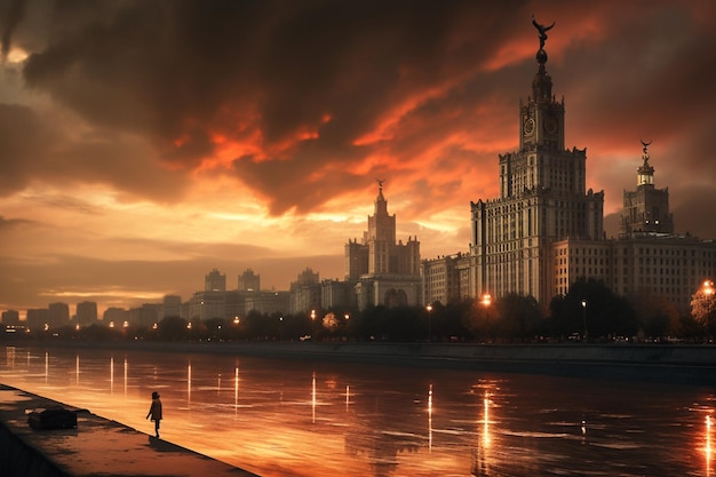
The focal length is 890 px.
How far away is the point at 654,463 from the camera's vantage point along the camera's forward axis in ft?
98.4

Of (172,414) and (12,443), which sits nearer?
(12,443)

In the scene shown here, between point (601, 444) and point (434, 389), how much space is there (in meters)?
31.0

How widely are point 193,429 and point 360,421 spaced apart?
8.26 meters

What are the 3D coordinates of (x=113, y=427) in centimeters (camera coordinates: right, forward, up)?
(-999, 3628, -772)

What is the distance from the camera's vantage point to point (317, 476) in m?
28.3

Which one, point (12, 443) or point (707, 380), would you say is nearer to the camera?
point (12, 443)

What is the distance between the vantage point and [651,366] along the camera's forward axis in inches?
2653

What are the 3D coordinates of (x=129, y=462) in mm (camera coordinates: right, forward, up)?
(-7045, 27391, -6922)

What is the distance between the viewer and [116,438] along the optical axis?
107 ft

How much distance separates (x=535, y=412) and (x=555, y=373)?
32462 millimetres

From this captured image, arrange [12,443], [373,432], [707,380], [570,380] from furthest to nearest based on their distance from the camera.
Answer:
1. [570,380]
2. [707,380]
3. [373,432]
4. [12,443]

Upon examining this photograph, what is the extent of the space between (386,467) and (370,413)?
18.1 meters

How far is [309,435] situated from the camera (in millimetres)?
38344

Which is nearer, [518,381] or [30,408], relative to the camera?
[30,408]

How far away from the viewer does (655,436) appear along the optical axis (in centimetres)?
3700

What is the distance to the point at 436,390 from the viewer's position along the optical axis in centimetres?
6412

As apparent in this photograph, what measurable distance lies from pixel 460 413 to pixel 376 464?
58.3 ft

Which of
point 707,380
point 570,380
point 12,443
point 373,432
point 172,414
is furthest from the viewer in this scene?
point 570,380

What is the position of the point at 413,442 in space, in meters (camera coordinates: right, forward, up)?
(2.24, 35.81, -8.22)

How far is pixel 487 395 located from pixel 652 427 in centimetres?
1985

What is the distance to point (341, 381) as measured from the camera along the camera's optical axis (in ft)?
251

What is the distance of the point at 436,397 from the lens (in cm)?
5781
